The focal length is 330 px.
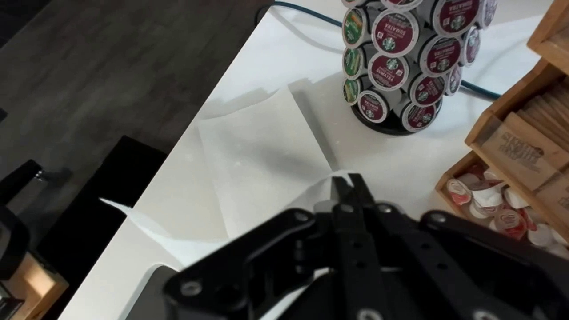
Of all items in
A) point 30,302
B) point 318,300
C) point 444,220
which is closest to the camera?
point 318,300

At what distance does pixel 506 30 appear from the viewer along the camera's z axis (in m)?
0.592

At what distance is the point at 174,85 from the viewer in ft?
6.071

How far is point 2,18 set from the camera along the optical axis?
236.8cm

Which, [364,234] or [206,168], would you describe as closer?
[364,234]

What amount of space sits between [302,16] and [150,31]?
175.9 centimetres

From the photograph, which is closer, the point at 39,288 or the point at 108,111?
the point at 39,288

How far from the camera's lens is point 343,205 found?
0.130m

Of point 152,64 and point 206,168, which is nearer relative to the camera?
point 206,168

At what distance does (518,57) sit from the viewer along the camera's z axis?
562 mm

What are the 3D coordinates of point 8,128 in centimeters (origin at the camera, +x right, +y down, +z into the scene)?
(-159.5, -18.7, 186.9)

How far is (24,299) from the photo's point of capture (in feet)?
1.610

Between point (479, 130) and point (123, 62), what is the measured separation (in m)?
2.113

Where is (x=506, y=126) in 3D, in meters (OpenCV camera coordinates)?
(0.208, -0.034, 0.311)

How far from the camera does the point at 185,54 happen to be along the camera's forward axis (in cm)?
195.7

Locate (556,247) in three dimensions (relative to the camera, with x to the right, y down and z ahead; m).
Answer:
(0.278, 0.089, 0.337)

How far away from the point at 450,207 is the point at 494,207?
0.198ft

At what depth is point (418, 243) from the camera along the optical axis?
0.322 ft

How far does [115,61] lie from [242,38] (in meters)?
0.794

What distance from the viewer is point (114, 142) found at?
67.87 inches

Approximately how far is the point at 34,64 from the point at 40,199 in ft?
3.284

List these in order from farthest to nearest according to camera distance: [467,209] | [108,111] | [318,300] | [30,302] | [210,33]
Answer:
[210,33] → [108,111] → [30,302] → [467,209] → [318,300]

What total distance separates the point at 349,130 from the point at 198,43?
172.7 cm
